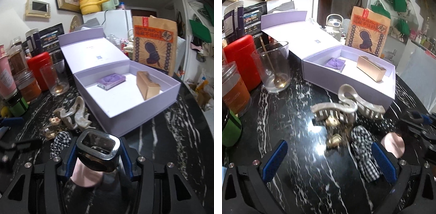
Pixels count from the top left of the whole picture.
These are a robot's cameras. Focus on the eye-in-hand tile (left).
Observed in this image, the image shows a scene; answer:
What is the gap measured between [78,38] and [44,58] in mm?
193

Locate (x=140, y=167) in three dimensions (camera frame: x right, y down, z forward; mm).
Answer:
(27, 48, 67)

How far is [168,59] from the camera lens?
0.854 ft

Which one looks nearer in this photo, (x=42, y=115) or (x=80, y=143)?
(x=80, y=143)

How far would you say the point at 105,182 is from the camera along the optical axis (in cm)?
12.2

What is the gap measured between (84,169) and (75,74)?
26.7 cm

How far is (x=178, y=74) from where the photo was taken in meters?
1.49

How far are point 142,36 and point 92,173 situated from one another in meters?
0.40

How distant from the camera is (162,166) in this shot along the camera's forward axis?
67 millimetres

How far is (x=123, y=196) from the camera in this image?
0.332 feet

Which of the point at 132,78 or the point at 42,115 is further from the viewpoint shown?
the point at 132,78

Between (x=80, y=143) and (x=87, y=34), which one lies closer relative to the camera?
(x=80, y=143)

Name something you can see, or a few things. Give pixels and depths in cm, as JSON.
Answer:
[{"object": "open lavender box", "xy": [134, 115], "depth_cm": 16.8}, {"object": "gold box", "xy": [147, 87], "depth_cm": 22.0}, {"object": "printed paper bag", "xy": [154, 44], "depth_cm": 26.6}, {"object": "purple packet", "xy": [111, 80], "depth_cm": 31.3}]

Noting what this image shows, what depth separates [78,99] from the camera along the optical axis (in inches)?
8.16

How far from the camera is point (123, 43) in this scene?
0.72m

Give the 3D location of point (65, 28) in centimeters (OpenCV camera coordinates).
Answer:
(-36.1, -72.7, 66.7)

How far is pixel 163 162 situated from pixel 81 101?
0.629ft

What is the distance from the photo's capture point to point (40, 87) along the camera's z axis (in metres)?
0.34
